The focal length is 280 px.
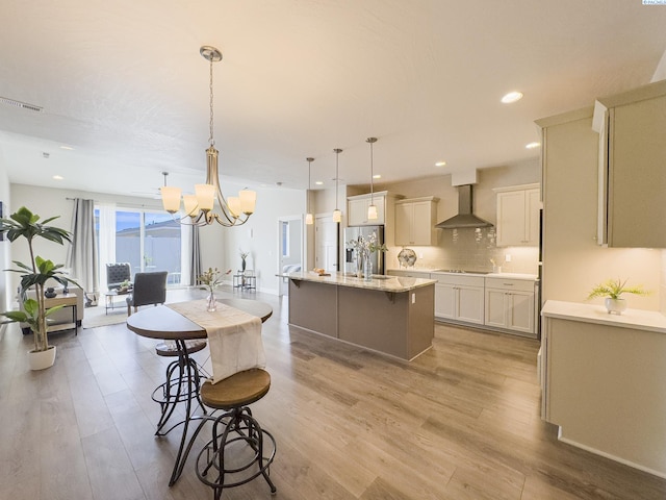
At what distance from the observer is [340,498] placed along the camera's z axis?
1574mm

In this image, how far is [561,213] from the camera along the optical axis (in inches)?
94.4

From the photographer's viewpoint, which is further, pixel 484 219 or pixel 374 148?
pixel 484 219

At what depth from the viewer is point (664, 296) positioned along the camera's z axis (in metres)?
2.04

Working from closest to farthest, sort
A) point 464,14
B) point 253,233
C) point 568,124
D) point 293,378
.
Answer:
point 464,14 < point 568,124 < point 293,378 < point 253,233

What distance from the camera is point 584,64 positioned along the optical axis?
6.68ft

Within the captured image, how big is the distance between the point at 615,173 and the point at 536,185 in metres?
2.68

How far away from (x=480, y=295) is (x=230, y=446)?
4141 millimetres

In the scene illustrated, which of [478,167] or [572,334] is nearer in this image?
[572,334]

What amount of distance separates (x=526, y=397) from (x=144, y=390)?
3.68 m

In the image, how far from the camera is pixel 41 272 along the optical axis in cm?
329

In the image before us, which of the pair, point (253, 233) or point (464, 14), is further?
point (253, 233)

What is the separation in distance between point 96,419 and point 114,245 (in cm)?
717

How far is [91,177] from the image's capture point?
19.8 ft

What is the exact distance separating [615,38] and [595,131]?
0.71m

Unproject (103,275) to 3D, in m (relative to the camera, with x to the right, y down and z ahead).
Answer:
(-6.30, 0.70, 7.63)

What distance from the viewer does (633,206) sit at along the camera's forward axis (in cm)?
182

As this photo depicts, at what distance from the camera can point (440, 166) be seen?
4746 mm

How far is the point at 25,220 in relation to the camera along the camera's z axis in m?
3.15

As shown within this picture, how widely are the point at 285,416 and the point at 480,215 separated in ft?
15.2

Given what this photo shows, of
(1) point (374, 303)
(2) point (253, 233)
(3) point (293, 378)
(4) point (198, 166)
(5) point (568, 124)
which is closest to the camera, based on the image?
(5) point (568, 124)

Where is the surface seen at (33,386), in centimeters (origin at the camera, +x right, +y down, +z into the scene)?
(-299, 137, 278)

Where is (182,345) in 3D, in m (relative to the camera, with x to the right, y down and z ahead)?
(-1.11, 0.70, 2.05)
